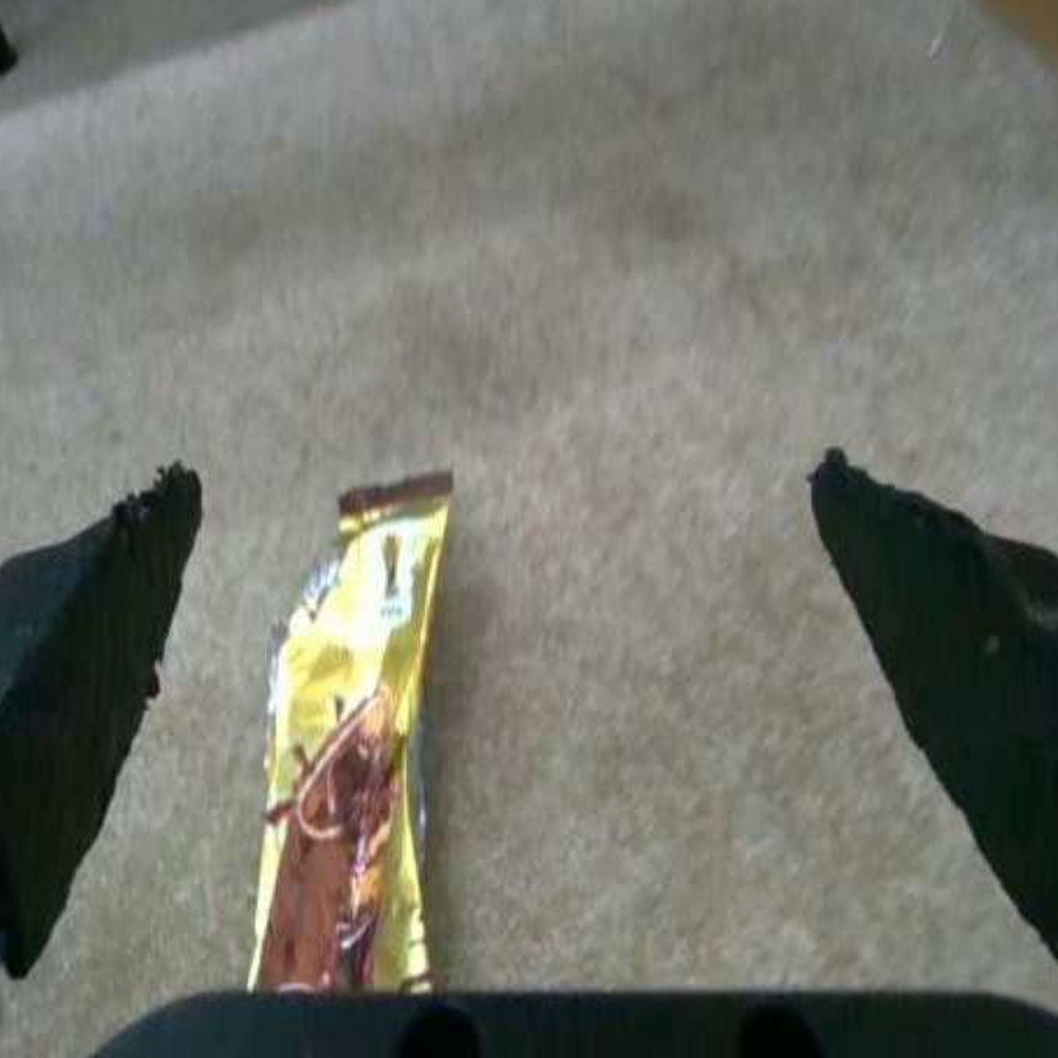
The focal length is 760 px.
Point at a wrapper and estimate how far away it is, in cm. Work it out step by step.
Location: (354, 748)
Opposite edges: (268, 727), (419, 733)
Span in pixels = √((419 − 268)² + (733 − 727)²) = 151 px
True span ≈ 5.3 cm
Depth = focal length × true span / span in pixels = 760 × 5.3 / 151 = 26.7 cm
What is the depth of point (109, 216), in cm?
45.3
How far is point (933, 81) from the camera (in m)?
0.398
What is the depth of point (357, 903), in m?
0.234
